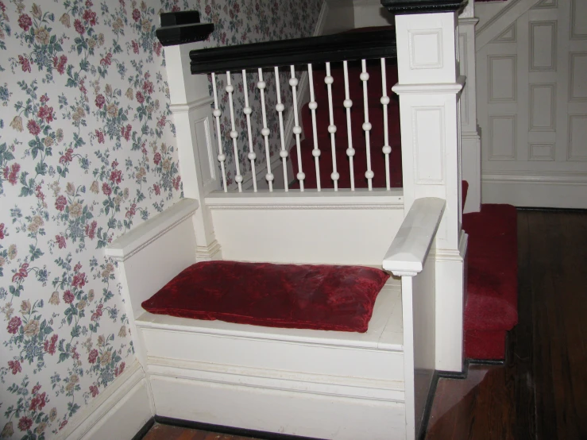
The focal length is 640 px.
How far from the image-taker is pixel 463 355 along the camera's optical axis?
2.62m

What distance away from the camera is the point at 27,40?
187 cm

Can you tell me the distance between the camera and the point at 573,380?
2.49 meters

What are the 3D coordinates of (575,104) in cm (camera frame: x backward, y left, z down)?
(-409, -179, -73)

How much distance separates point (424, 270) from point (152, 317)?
3.30 feet

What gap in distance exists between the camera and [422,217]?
220 centimetres

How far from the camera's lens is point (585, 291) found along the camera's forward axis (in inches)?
124

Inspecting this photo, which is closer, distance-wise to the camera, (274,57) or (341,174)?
(274,57)

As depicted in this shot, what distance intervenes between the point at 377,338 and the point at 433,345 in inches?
20.4

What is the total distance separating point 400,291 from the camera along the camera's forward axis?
2398mm

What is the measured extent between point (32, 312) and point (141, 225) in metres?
0.61

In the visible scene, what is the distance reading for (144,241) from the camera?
237cm

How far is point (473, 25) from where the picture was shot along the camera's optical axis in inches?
124

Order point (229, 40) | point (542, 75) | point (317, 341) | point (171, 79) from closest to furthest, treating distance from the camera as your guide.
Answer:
point (317, 341) < point (171, 79) < point (229, 40) < point (542, 75)

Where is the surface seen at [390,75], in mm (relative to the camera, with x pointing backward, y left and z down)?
(-3941, -592, -886)

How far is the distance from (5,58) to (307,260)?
1.40 meters

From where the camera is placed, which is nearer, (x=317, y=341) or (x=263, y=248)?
(x=317, y=341)

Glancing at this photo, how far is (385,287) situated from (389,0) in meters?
1.03

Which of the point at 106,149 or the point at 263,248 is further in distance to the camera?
the point at 263,248

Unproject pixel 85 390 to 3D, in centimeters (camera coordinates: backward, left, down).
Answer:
(-218, 70, 57)

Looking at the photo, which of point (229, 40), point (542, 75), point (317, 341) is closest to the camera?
point (317, 341)

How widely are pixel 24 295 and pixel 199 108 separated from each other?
1.14 meters

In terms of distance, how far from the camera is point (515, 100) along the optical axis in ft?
13.8
